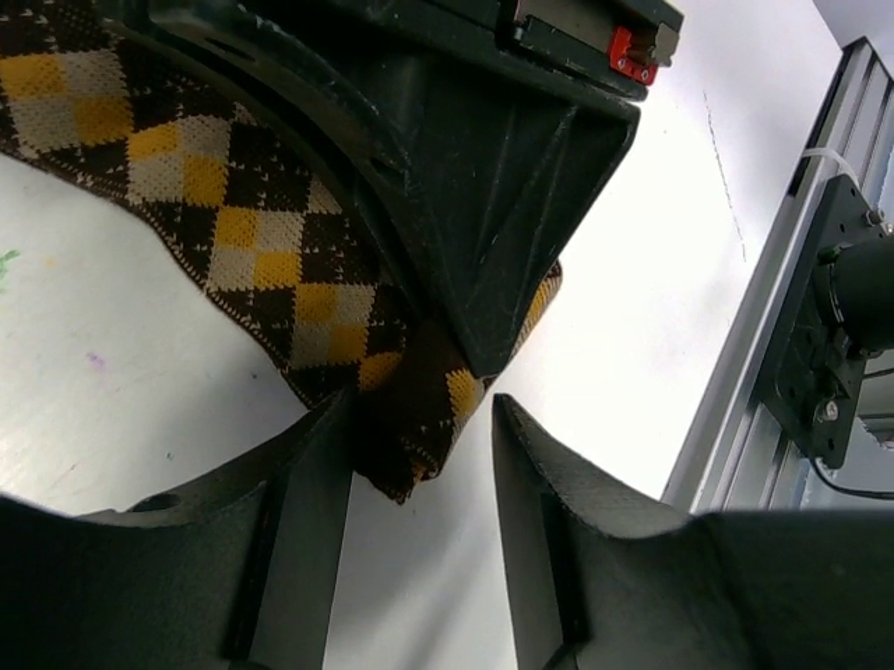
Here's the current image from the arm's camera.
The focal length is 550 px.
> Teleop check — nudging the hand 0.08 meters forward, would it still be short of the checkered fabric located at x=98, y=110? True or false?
false
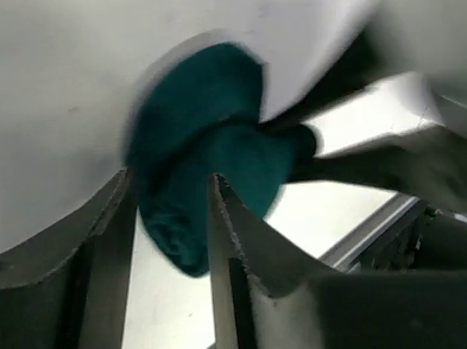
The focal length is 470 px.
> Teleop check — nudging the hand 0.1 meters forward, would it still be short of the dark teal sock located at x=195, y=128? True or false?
false
